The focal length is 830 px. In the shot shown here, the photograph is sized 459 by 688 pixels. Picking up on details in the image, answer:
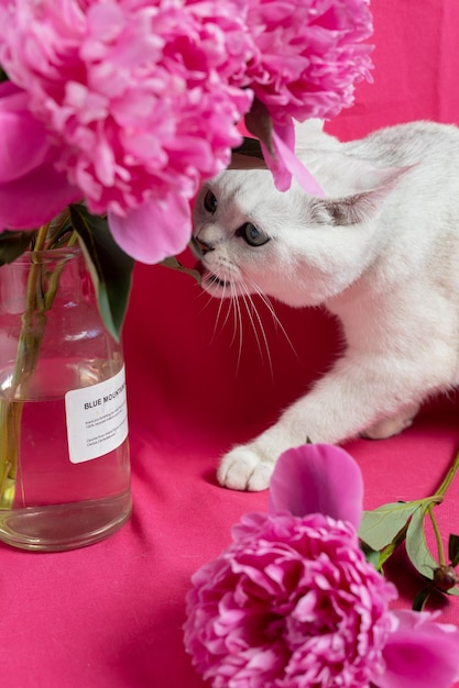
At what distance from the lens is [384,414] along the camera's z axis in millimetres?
1019

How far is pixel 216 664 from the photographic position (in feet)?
1.69

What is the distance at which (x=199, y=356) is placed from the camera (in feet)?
3.84

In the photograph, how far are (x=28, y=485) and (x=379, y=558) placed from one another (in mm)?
329

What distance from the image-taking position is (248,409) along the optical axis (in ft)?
3.77

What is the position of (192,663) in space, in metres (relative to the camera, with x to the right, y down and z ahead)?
(-0.03, 0.23, 0.60)

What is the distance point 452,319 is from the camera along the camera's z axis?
0.99m

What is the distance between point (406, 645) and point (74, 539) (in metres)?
0.38

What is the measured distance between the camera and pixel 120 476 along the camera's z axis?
32.7 inches

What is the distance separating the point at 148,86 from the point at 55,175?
9cm

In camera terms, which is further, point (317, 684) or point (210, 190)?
point (210, 190)

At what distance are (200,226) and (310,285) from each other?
0.13 metres

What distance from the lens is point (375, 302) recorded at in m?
0.96

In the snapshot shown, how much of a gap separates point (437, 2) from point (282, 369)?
54 cm

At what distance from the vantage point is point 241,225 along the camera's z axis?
861mm

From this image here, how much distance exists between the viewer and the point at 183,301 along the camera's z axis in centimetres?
116

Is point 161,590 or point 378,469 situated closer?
point 161,590

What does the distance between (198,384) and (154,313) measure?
12 cm

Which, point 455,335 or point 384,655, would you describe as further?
point 455,335

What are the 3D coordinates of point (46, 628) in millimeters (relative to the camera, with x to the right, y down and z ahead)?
(-156, 243, 711)

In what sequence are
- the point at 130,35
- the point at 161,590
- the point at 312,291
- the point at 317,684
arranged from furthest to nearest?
1. the point at 312,291
2. the point at 161,590
3. the point at 317,684
4. the point at 130,35

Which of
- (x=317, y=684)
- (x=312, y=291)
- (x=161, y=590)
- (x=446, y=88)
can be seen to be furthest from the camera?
(x=446, y=88)

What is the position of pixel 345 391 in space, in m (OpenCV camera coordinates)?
(0.14, 0.06, 1.00)
